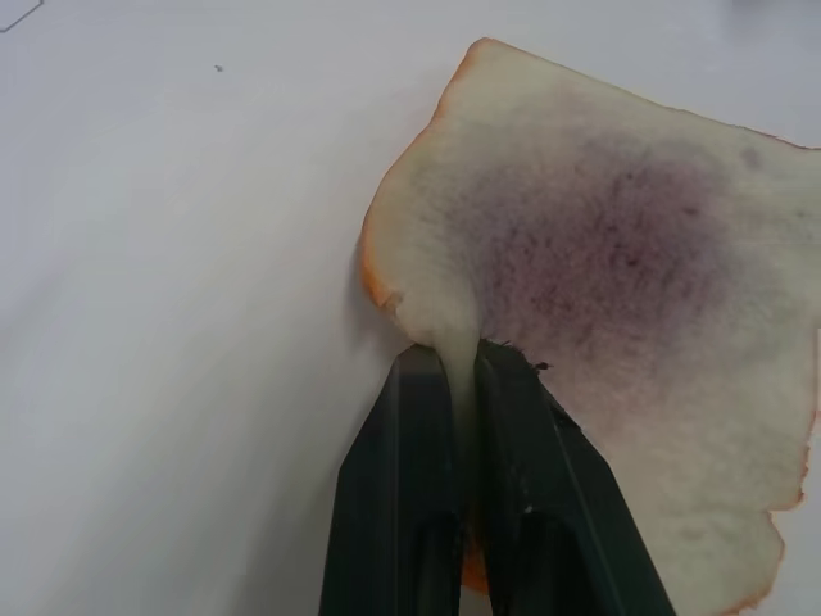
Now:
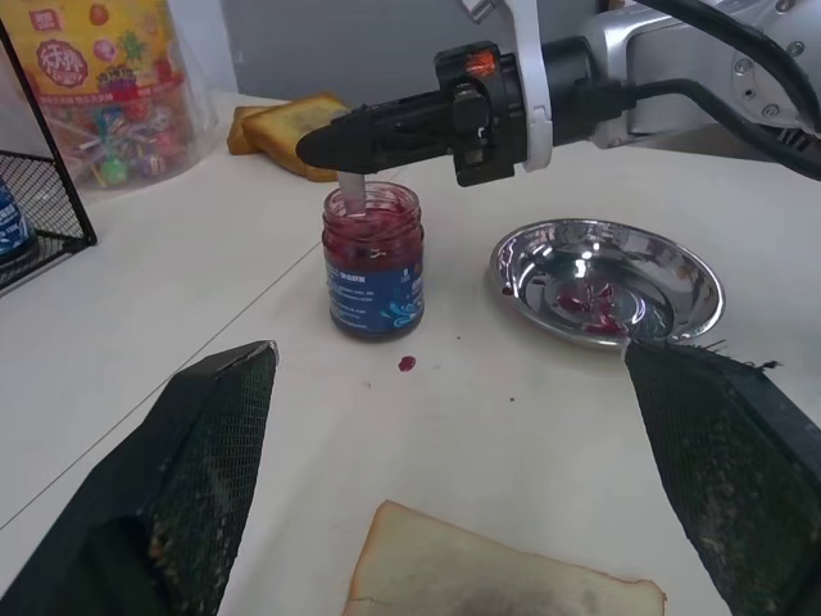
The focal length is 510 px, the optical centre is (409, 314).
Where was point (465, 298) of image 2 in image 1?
out of view
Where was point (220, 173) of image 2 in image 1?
out of view
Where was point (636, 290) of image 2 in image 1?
out of view
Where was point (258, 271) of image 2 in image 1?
out of view
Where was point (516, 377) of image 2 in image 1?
out of view
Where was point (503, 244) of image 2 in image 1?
out of view
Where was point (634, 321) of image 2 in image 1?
out of view
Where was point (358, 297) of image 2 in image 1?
out of view
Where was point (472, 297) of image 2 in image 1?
out of view
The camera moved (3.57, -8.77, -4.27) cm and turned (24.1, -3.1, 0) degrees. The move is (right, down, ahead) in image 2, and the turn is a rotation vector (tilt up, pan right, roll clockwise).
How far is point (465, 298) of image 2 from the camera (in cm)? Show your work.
Same point in image 1: out of view, so can't triangulate
Depth by eye ~ 33.9 cm
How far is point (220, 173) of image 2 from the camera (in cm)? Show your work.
Same point in image 1: out of view, so can't triangulate
Depth by eye ~ 52.4 cm
